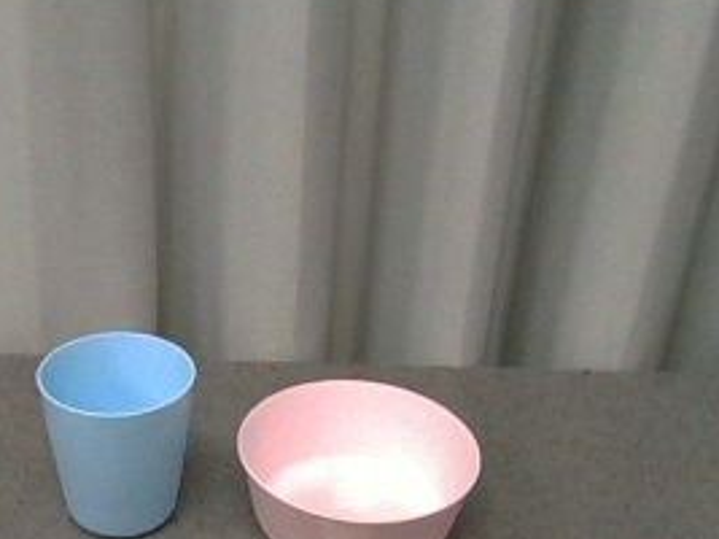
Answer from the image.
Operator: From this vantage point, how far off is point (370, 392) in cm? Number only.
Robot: 59.6
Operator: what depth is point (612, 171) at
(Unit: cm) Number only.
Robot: 68.8
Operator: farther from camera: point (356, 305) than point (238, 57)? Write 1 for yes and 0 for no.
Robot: 1
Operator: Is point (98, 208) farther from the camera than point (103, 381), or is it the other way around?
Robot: point (98, 208)
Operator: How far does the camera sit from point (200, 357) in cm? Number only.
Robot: 72.8
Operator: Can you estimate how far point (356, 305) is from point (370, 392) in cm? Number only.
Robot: 15.1
